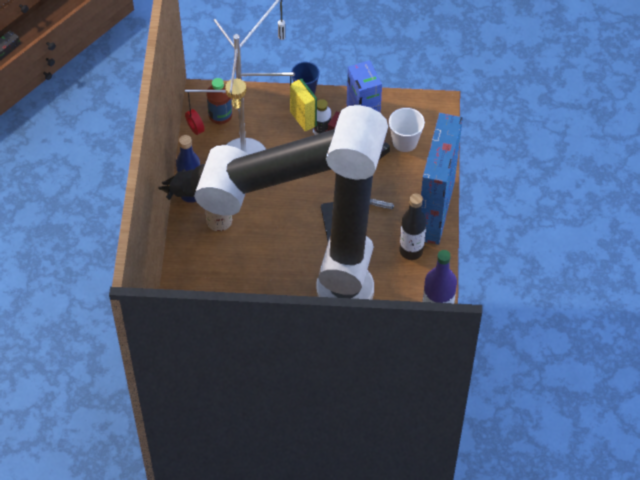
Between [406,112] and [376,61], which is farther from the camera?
[376,61]

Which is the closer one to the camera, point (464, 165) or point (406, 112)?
point (406, 112)

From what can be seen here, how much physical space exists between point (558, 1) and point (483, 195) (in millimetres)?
889

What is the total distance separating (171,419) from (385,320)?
2.323ft

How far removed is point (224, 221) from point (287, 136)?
0.339 meters

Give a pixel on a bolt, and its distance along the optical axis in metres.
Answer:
(236, 91), 3.747 metres

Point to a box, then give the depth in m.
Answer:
[440,175], 3.889 m

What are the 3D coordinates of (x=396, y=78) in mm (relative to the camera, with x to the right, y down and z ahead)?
(262, -553, 5568)

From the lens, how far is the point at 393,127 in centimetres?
425.8

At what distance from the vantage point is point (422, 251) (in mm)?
4084

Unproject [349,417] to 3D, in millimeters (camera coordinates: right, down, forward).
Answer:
(69, 412, 3777)

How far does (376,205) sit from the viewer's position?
13.673 ft

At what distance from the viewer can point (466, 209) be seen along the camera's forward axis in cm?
527.5

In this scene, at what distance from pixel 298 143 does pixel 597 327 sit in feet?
5.945

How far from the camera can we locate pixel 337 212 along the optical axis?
3687mm

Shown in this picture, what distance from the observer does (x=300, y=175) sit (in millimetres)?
3562

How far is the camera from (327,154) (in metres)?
3.481

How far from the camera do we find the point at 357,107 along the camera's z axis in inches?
137.35

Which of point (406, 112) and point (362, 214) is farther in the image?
point (406, 112)
